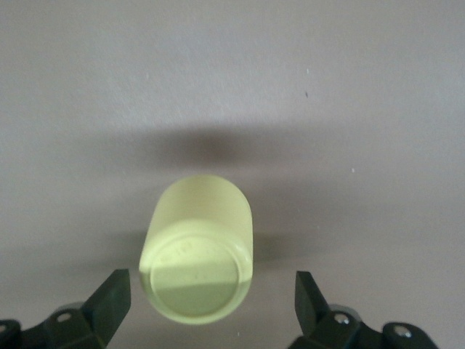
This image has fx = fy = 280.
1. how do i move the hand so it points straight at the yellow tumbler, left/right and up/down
Left: 0.8 cm, up: 2.0 cm
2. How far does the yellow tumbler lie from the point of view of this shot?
13.5 cm
